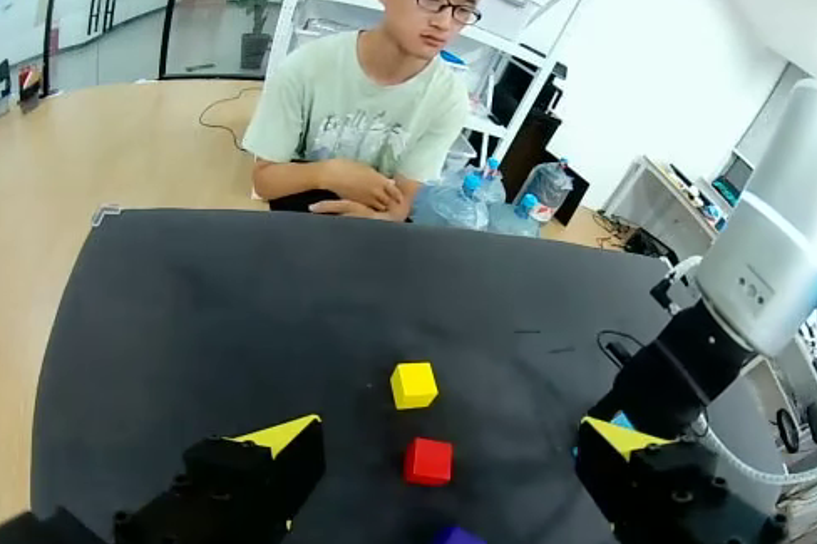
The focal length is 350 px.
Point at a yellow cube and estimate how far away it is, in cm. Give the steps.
Pixel: (412, 382)
Edge pixels: (392, 387), (436, 383)
Apparent span = √((436 - 392)² + (387 - 383)²) = 44 px
True span ≈ 3.7 cm
Depth = focal length · true span / apparent span = 350 · 3.7 / 44 = 29.4 cm
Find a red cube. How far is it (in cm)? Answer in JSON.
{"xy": [427, 462], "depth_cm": 24.4}
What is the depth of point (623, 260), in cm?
71.6
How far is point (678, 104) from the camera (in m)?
2.17
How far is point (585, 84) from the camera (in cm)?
204.9
